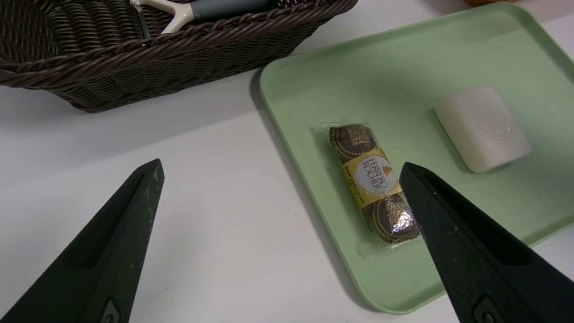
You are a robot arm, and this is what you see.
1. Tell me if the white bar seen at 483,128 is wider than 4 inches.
Nope.
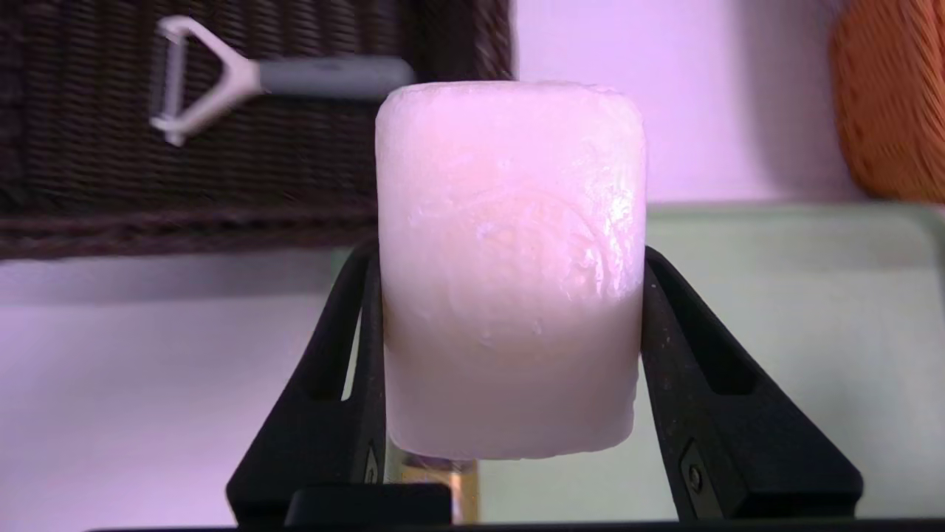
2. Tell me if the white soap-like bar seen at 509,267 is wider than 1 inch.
Yep.
